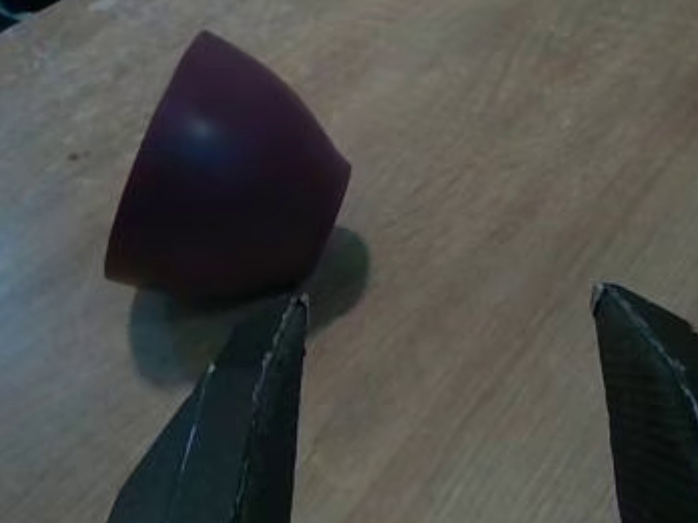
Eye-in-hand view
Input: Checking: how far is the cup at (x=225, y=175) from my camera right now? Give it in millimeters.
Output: 228
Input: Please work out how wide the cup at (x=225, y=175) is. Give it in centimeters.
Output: 6.2
